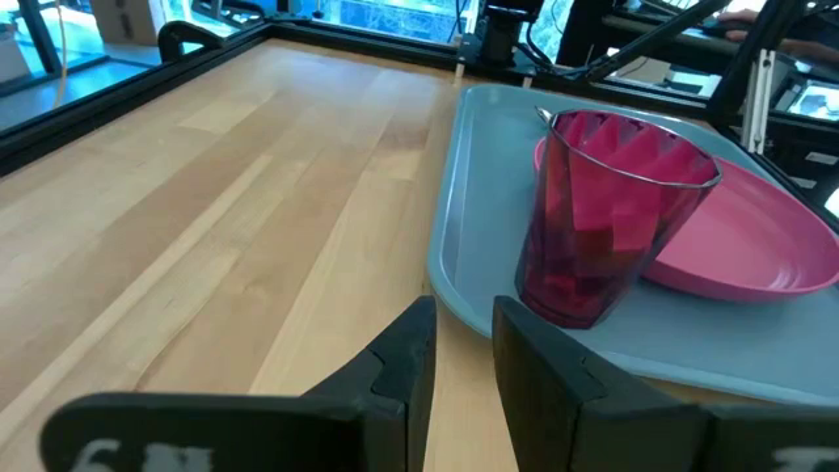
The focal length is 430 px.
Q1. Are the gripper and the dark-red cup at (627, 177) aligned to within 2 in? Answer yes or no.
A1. no

